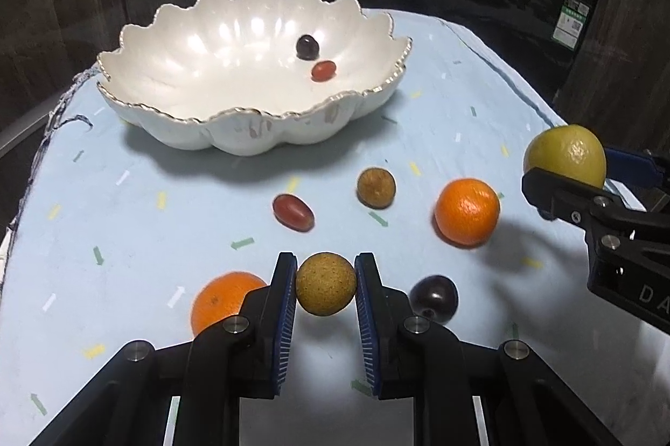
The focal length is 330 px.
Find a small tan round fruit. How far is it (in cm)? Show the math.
Location: (324, 277)
Edges: (325, 252), (325, 316)
Size in the image = 316 − 252 = 64 px
Physical size ≈ 2.2 cm
Distance = focal length × physical size ÷ size in the image = 330 × 2.2 ÷ 64 = 11.3 cm
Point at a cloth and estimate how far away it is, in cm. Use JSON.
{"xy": [127, 224], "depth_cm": 20.0}
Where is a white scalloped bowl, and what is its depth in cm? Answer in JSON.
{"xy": [216, 73], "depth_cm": 33.1}
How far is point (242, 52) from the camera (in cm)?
35.9
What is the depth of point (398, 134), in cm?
28.3
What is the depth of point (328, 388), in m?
0.143
